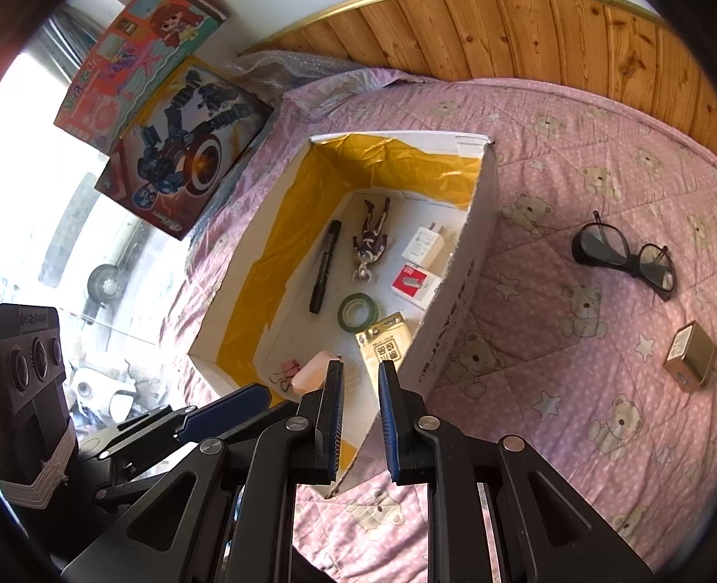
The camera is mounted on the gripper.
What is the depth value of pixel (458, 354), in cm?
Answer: 26.4
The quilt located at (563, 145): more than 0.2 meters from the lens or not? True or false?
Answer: True
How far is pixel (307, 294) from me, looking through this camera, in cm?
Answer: 38.2
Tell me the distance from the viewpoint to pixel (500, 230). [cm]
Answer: 28.9
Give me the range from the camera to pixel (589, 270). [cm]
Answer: 22.4
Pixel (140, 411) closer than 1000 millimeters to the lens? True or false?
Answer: False
